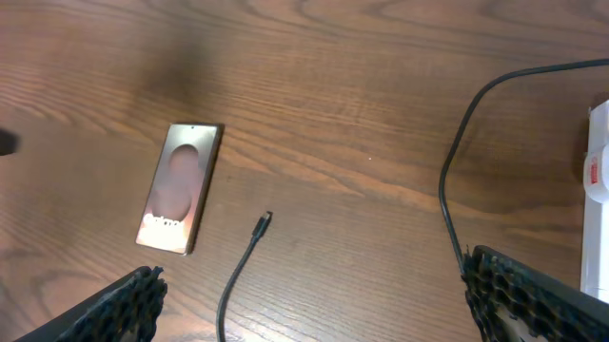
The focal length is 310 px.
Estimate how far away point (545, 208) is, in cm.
28.9
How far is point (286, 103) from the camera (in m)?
0.388
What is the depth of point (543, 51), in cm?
33.3
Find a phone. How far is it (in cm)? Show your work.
Position in the image: (169, 222)
Edges: (163, 249), (195, 124)
Span in the image = √((195 - 163)² + (249 - 124)²) = 129 px
Real span ≈ 15.8 cm
Distance = focal length · real span / span in the image = 310 · 15.8 / 129 = 38.0 cm
